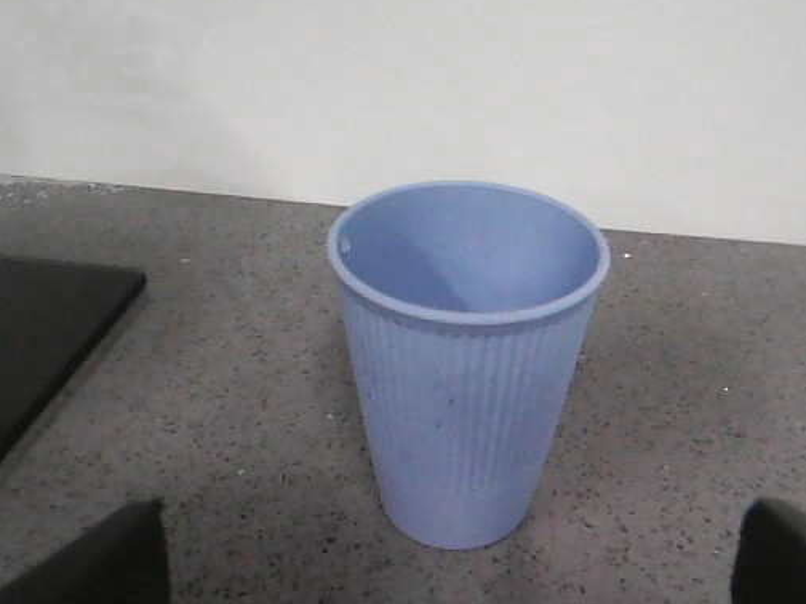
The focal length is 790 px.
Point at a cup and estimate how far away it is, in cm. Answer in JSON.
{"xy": [466, 353], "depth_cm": 20.5}
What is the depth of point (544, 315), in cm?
20.1
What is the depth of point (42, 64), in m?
0.442
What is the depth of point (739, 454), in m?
0.319
